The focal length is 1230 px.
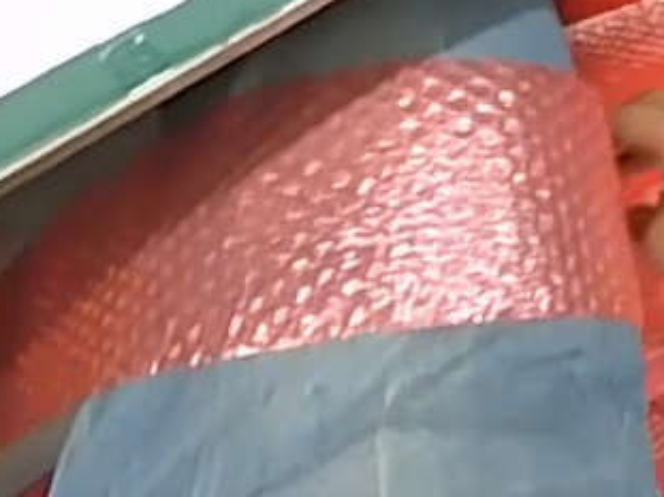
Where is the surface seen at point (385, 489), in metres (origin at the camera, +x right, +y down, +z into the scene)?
(0.017, 0.077, 0.396)

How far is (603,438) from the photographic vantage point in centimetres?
42.1

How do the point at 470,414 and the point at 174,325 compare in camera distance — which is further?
the point at 174,325

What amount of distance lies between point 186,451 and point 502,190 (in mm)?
146

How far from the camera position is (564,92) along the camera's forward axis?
1.548ft

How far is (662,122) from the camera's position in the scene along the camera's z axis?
0.511 m

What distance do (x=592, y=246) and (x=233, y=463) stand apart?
0.154 meters

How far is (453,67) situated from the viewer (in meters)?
0.452

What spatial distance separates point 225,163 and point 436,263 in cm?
9.1

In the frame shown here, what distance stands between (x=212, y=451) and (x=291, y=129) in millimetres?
119

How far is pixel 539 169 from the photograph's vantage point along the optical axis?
45.1 cm

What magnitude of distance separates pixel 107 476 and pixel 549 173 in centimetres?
19.8

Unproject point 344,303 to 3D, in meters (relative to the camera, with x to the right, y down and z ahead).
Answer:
(0.005, 0.019, 0.431)

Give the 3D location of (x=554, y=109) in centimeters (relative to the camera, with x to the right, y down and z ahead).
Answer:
(8.5, -5.3, 46.5)

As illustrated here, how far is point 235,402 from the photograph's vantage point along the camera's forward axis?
44.1 cm

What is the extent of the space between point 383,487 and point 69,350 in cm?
16.7

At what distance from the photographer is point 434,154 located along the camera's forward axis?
0.438 meters

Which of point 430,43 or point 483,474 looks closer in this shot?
point 483,474

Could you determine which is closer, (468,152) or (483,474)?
(483,474)

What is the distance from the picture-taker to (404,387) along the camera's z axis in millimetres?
421

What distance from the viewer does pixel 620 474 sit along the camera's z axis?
1.385 feet
